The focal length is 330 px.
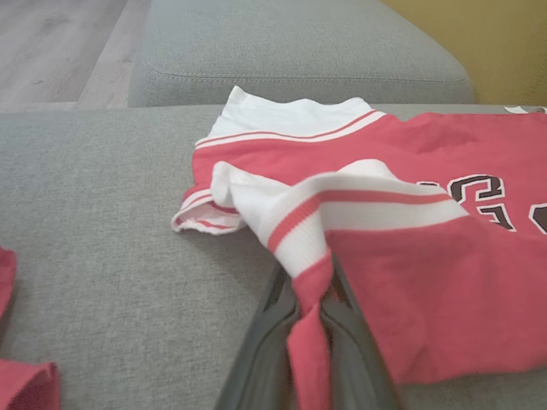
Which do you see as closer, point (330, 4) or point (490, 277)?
point (490, 277)

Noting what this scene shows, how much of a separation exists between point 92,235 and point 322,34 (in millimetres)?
477

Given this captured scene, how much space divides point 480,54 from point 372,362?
0.69 meters

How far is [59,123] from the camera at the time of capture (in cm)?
29.0

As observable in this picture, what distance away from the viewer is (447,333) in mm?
123

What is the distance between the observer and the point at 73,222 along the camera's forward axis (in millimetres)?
188

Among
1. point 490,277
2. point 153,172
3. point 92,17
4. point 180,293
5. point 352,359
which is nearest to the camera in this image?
point 352,359

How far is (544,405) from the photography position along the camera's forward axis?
118mm

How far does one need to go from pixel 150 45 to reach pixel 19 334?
476mm

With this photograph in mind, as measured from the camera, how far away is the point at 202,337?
0.458 ft

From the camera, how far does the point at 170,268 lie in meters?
0.17

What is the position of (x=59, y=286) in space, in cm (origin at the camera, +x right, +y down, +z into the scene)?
(-9.8, 3.8, 15.7)

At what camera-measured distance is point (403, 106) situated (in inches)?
12.85

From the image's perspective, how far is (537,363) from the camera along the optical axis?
12.0 cm

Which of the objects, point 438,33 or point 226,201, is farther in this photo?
point 438,33

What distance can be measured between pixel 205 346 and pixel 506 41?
65.6 centimetres

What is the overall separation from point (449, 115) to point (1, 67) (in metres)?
1.48

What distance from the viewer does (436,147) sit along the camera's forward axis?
0.25m

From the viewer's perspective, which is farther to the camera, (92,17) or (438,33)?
(92,17)

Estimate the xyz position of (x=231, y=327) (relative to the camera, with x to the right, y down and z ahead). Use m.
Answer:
(-0.018, 0.054, 0.143)

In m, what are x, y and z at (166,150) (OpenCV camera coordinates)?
(-0.076, -0.038, 0.248)

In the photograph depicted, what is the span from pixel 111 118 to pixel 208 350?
23.8cm

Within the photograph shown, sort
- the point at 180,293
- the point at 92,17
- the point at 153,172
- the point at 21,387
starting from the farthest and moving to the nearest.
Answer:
1. the point at 92,17
2. the point at 153,172
3. the point at 180,293
4. the point at 21,387
